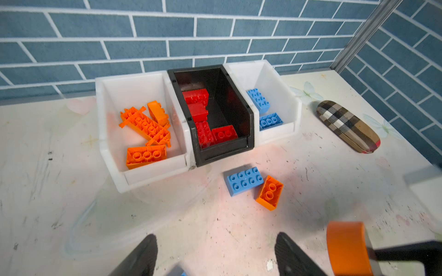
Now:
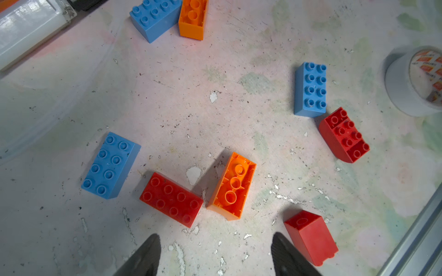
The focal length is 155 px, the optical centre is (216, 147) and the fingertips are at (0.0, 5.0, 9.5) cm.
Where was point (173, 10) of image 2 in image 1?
[256, 185]
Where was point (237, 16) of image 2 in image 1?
[298, 199]
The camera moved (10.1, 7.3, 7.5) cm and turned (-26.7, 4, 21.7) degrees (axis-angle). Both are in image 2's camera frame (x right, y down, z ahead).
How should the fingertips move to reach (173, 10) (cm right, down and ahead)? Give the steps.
In image 1: (256, 185)
Lens distortion: small, but non-square pixels can throw off triangulation
Depth by eye ≈ 19.9 cm
Right of the camera ≈ -5.5 cm
Down from the camera ≈ -16.5 cm
From the fingertips = (right, down, depth) − fingertips = (-5.5, -16.5, 19.9) − (0.0, 5.0, 9.5) = (-5.5, -21.5, 10.4) cm
Would closing now pinch that exact spot? no
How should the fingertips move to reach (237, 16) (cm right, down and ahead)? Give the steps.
In image 1: (298, 199)
Lens distortion: small, but non-square pixels can throw off triangulation
Depth by eye ≈ 22.8 cm
Right of the camera ≈ 3.2 cm
Down from the camera ≈ -18.2 cm
From the fingertips = (right, down, depth) − fingertips = (3.2, -18.2, 22.8) − (0.0, 5.0, 9.5) = (3.2, -23.2, 13.3) cm
Would closing now pinch that exact spot? no
